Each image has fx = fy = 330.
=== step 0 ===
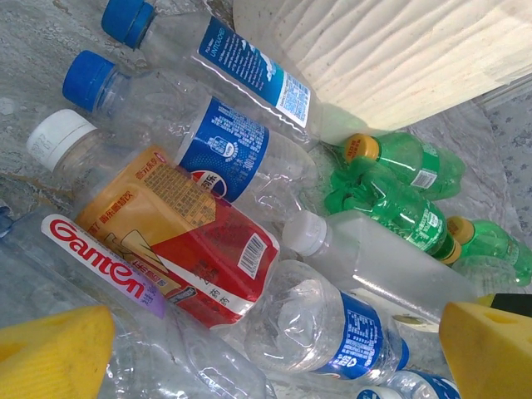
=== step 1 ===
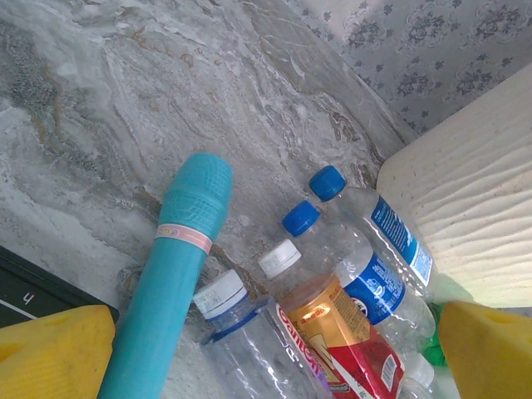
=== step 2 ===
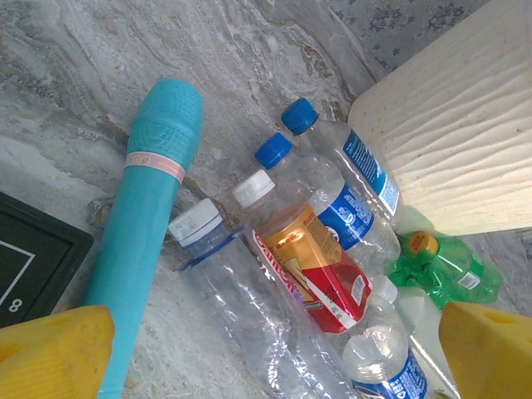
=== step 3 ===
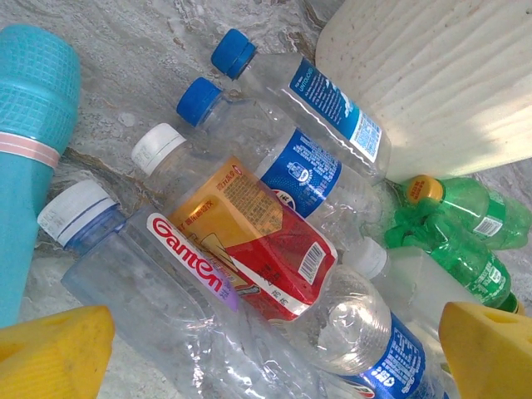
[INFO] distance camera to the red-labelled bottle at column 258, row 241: 174 mm.
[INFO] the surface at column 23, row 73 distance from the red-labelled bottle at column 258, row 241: 138 mm.
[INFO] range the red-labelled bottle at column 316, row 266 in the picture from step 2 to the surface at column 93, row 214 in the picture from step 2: 149 mm.
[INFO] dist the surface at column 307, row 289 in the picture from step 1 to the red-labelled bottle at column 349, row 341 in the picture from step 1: 43 mm.
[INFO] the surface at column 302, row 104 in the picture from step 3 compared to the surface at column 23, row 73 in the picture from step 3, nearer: The surface at column 23, row 73 in the picture from step 3.
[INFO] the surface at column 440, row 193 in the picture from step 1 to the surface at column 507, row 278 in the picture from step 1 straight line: 98 mm.
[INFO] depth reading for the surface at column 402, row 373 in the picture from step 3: 199 mm.
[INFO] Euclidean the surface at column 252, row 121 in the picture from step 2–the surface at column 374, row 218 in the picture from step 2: 143 mm.
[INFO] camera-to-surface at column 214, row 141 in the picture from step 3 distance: 209 mm.
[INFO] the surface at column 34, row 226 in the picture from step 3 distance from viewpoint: 150 mm.
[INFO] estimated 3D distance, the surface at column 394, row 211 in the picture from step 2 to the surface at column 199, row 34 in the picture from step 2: 251 mm.
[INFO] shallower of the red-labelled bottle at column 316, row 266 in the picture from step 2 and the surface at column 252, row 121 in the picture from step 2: The red-labelled bottle at column 316, row 266 in the picture from step 2.
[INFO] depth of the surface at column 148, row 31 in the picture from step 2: 265 mm.
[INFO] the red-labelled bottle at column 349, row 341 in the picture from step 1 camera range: 217 mm.
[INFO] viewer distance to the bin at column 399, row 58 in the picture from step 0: 217 mm.
